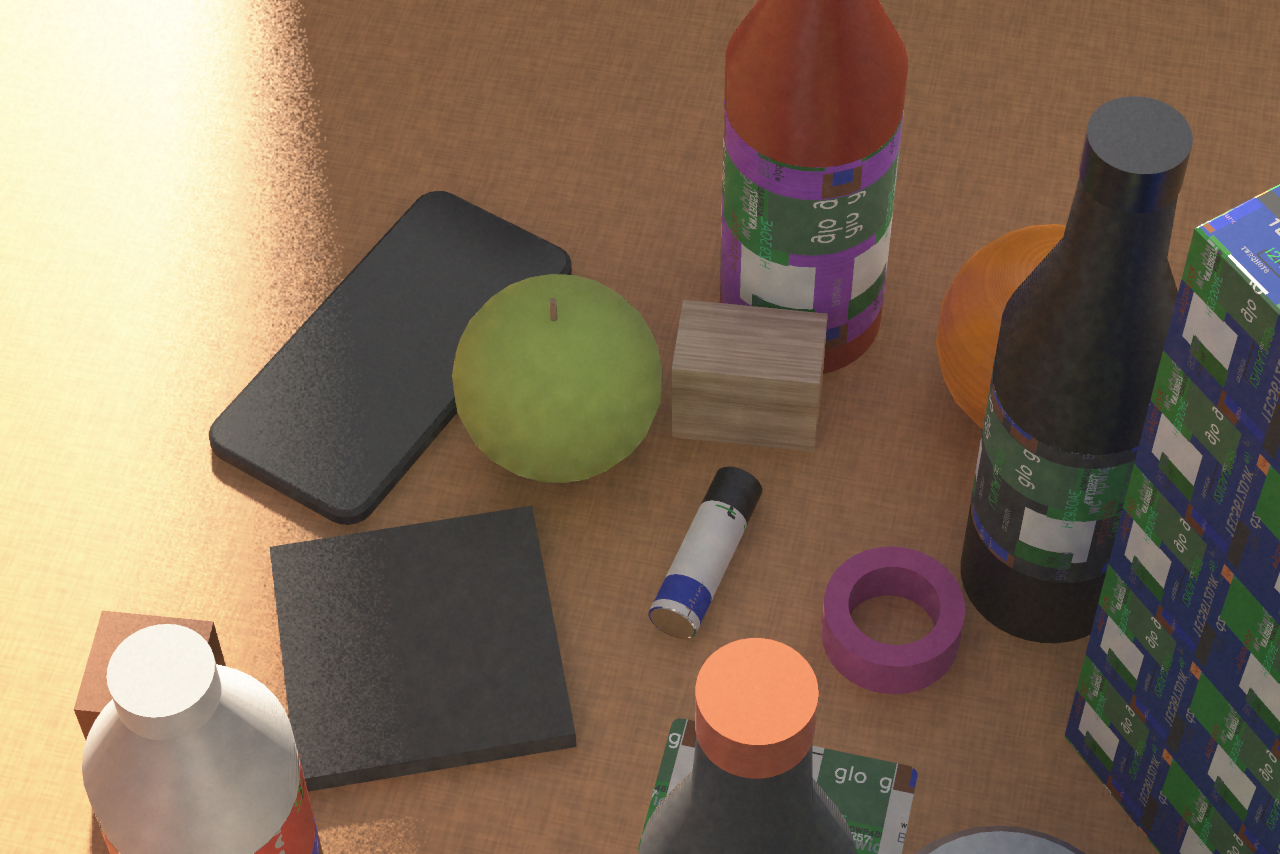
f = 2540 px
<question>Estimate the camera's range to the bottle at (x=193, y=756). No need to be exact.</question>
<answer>715 mm</answer>
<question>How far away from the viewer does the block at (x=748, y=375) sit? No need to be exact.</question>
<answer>911 mm</answer>
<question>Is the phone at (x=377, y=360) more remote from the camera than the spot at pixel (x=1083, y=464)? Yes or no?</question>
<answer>yes</answer>
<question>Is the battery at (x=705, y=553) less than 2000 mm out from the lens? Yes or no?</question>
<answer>yes</answer>
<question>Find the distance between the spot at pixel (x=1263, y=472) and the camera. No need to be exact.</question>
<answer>676 mm</answer>
